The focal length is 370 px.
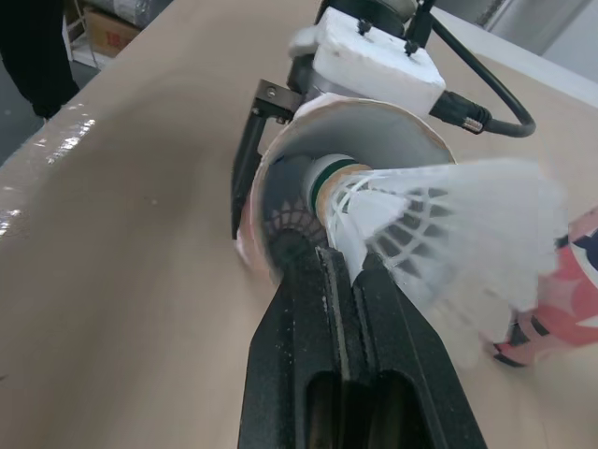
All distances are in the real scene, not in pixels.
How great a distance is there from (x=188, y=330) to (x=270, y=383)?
0.512ft

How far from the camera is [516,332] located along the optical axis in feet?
0.766

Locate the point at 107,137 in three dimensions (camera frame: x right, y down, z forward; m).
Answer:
(-0.139, -0.063, 0.260)

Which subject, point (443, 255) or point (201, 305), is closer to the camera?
point (443, 255)

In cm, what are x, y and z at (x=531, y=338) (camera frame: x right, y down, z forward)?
(14.5, 7.2, 22.8)

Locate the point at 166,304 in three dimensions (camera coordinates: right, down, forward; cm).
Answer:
(-7.5, 4.4, 20.3)

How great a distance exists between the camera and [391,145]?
0.465 feet

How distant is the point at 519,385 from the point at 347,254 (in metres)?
0.234

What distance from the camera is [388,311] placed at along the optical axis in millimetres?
66

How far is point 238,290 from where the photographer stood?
0.220 m

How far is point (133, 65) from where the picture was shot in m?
0.312

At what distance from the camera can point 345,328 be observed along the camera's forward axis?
0.064 metres

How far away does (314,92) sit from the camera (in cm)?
14.8

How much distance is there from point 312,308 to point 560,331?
21.7cm

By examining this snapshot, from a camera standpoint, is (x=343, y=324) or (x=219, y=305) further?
(x=219, y=305)

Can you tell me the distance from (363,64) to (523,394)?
240 millimetres

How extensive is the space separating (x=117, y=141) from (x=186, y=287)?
0.412ft

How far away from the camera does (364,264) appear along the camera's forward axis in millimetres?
78

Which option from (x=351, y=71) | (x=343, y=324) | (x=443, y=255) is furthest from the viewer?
(x=351, y=71)

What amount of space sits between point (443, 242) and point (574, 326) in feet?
0.541

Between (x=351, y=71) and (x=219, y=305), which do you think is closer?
(x=351, y=71)

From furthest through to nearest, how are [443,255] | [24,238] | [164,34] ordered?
[164,34] > [24,238] > [443,255]

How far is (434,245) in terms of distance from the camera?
4.13 inches
